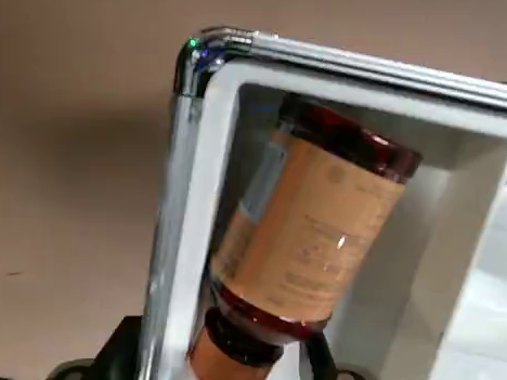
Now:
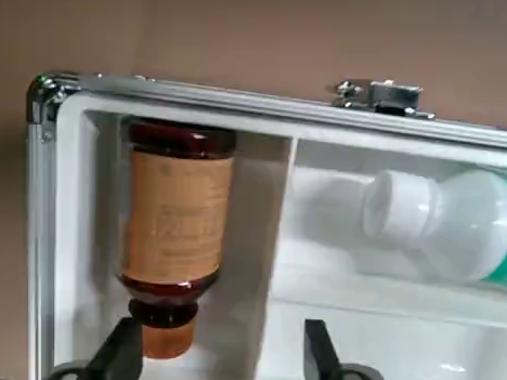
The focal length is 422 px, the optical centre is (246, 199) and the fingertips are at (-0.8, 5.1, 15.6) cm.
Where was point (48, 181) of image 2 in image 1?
[187, 170]
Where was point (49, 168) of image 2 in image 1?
[190, 154]
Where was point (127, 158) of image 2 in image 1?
[282, 144]
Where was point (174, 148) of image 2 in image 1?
[353, 151]
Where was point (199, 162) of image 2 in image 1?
[376, 179]
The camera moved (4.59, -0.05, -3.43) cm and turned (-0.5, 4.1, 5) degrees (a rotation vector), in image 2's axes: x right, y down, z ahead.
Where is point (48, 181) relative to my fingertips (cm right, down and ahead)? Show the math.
In image 1: (187, 170)
Lens distortion: small
Corrected for the turn = (187, 170) rotated by (0.5, -4.1, -5) degrees = (153, 173)
Shift in x = 153 - 48 = 105 px
Pixels from centre = 153 - 246 = -93 px
Depth = (focal length * move right - pixels from centre * move ahead) / shift = (422 * 4.59 - (-93) * (-3.43)) / 105 = (1936.98 - 318.99) / 105 = 1617.99 / 105 = 15.4 cm
Right of the camera = (x - centre x) * depth / focal length = (48 - 246) * 15.4 / 422 = -7.2 cm
Down from the camera = (y - centre y) * depth / focal length = (181 - 199) * 15.4 / 422 = -0.7 cm
Offset = (right, down, depth) - fingertips = (-7.2, -0.7, 15.4) - (-0.8, 5.1, 15.6) = (-6.4, -5.8, -0.2) cm
Would closing now pinch that exact spot? no
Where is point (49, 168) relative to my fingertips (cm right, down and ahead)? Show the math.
In image 1: (190, 154)
Lens distortion: small
Corrected for the turn = (190, 154) rotated by (0.5, -4.1, -5) degrees = (155, 156)
Shift in x = 155 - 49 = 106 px
Pixels from centre = 155 - 246 = -91 px
Depth = (focal length * move right - pixels from centre * move ahead) / shift = (422 * 4.59 - (-91) * (-3.43)) / 106 = (1936.98 - 312.13) / 106 = 1624.85 / 106 = 15.3 cm
Right of the camera = (x - centre x) * depth / focal length = (49 - 246) * 15.3 / 422 = -7.1 cm
Down from the camera = (y - centre y) * depth / focal length = (168 - 199) * 15.3 / 422 = -1.1 cm
Offset = (right, down, depth) - fingertips = (-7.1, -1.1, 15.3) - (-0.8, 5.1, 15.6) = (-6.3, -6.2, -0.3) cm
Would closing now pinch that exact spot? no
